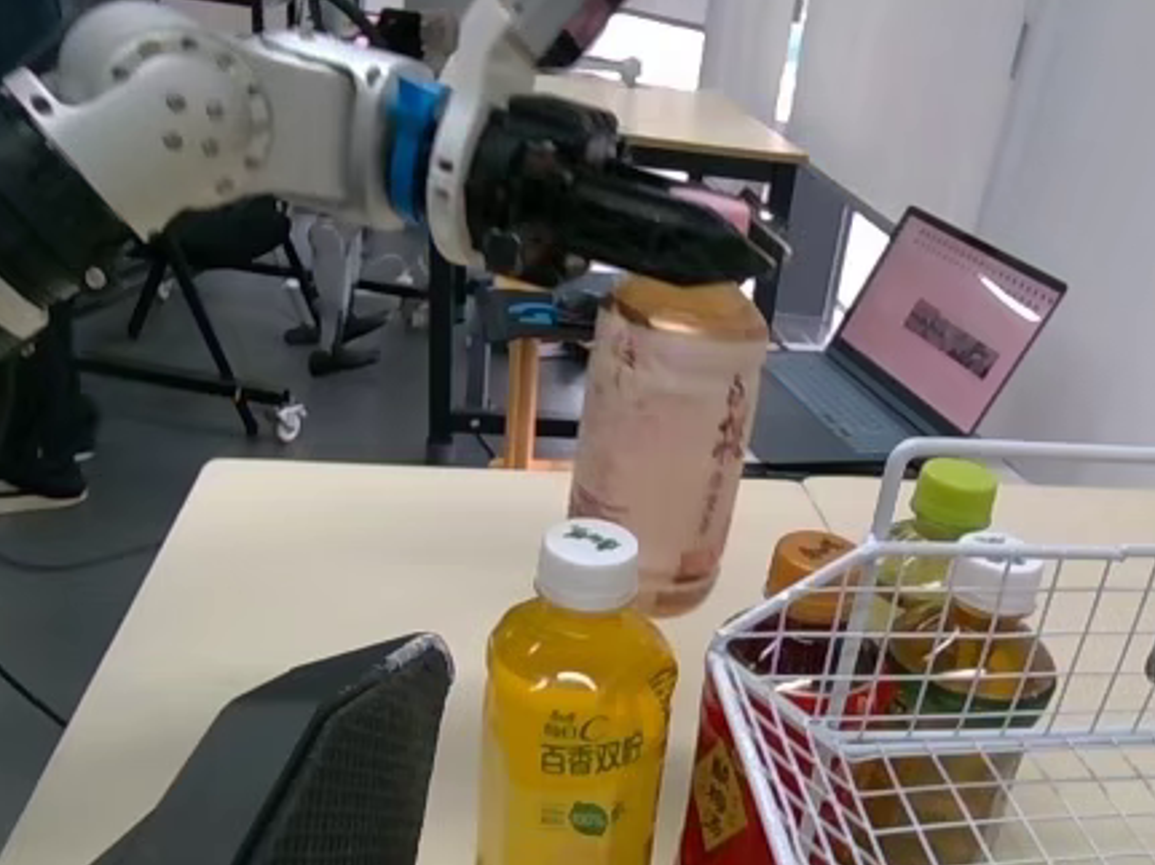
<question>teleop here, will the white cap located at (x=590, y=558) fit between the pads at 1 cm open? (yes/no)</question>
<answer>No</answer>
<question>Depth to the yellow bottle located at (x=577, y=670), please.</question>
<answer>31 cm</answer>
